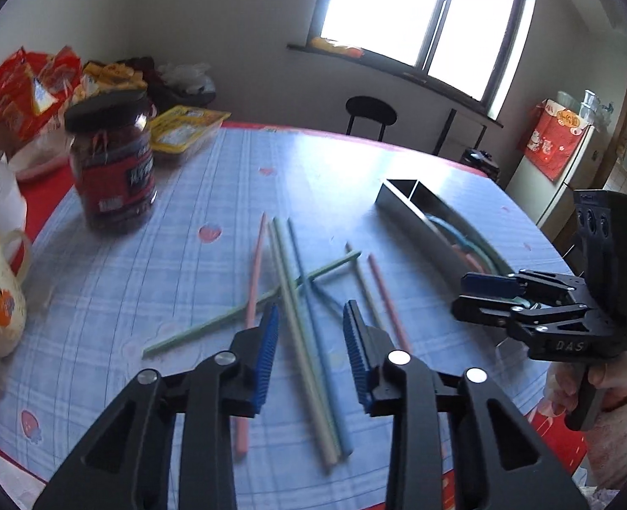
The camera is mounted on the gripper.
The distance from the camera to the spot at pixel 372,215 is 353 mm.
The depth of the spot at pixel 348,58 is 976 mm.
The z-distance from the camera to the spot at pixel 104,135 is 157 mm.
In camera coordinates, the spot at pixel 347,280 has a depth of 259 mm.
